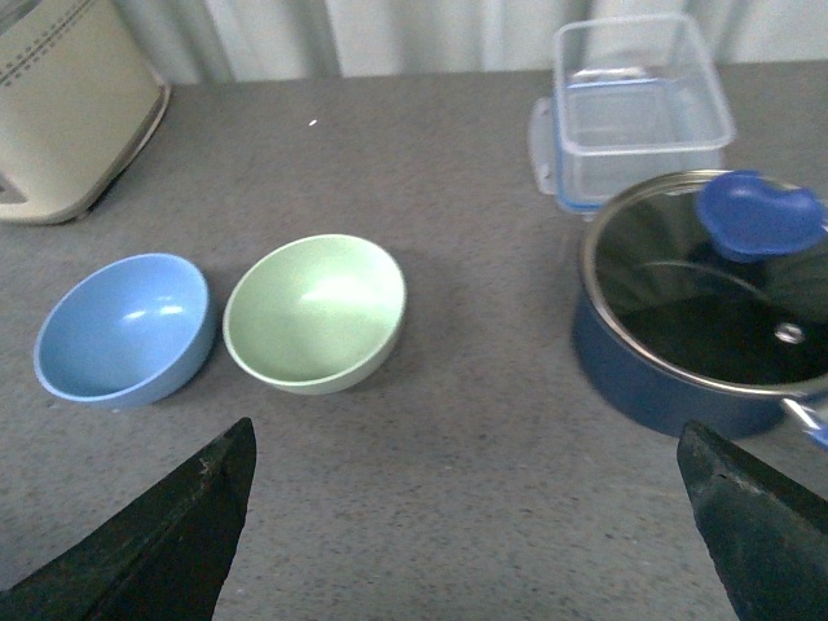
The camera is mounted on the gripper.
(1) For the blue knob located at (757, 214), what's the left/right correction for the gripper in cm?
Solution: 17.6 cm right
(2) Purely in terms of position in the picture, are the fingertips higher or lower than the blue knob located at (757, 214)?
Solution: lower
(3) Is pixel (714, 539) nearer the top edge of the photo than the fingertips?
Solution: no
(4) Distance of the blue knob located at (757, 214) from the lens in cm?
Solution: 27.4 cm
